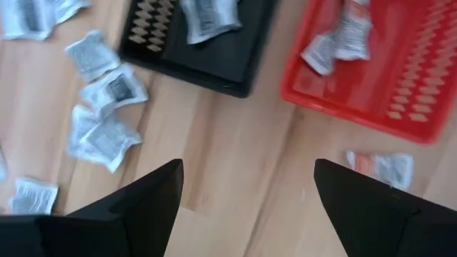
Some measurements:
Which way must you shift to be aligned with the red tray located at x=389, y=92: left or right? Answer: right
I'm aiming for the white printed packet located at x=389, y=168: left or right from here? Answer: right
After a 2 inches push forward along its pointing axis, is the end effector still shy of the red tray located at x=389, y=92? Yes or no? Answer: yes
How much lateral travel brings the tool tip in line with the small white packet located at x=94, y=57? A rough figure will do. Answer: 15 centimetres left
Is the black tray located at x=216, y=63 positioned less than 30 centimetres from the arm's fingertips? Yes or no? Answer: yes
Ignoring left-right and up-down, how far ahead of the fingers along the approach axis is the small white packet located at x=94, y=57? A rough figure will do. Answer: 16 centimetres
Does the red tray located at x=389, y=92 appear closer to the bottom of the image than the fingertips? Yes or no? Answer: no
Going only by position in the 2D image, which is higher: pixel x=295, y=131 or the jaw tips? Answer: pixel x=295, y=131
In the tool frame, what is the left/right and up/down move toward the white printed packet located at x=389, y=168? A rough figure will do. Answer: 13 centimetres right / 5 centimetres down
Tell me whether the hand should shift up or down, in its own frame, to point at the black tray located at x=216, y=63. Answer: up
